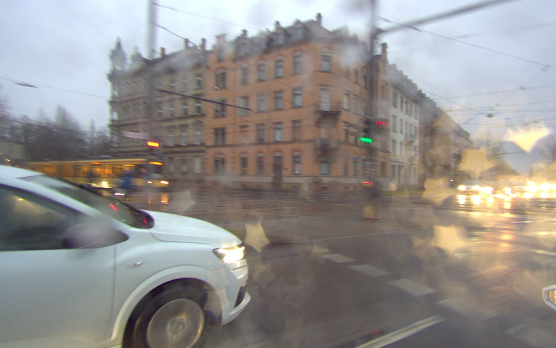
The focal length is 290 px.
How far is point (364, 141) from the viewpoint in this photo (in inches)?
361

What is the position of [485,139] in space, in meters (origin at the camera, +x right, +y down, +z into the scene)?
(38.04, -6.56, 52.77)

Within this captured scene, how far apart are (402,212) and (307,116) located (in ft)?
66.7

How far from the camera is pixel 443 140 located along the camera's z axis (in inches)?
1336

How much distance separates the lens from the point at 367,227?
757 cm

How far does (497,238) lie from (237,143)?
29.9m

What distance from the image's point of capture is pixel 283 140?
3102cm

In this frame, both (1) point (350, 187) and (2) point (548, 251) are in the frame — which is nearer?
(2) point (548, 251)

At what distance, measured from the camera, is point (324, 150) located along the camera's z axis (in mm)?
29622

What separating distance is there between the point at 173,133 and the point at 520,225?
39391mm

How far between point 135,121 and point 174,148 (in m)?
9.91

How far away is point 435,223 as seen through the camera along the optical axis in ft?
28.0

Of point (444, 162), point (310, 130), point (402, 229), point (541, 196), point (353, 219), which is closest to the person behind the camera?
point (402, 229)

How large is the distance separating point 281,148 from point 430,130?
19.1 meters

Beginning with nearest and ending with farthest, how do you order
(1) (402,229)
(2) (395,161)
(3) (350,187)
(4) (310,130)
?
(1) (402,229), (4) (310,130), (3) (350,187), (2) (395,161)

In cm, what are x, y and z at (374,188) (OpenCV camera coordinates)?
(311, 41, 939)

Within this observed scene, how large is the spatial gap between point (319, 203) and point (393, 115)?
22916 mm

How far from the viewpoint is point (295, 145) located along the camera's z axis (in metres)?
30.3

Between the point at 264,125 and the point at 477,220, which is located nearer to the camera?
the point at 477,220

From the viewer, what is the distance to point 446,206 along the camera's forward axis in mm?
13916

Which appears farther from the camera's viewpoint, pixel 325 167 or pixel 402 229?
pixel 325 167

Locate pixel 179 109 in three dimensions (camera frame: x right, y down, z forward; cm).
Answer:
(-1396, -891, 3965)

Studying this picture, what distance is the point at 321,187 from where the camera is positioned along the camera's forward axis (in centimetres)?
2958
